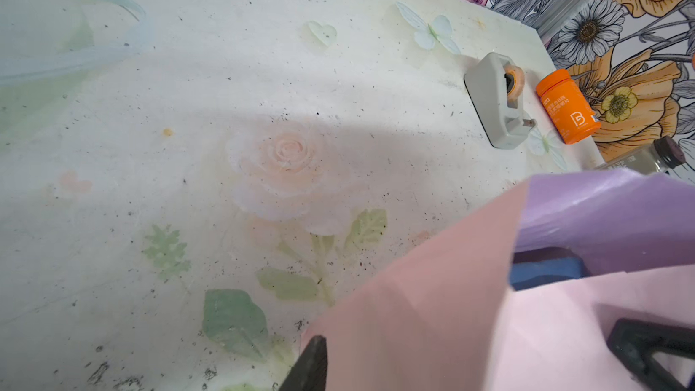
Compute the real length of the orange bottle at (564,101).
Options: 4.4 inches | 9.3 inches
4.4 inches

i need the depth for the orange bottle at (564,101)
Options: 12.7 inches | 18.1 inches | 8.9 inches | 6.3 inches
18.1 inches

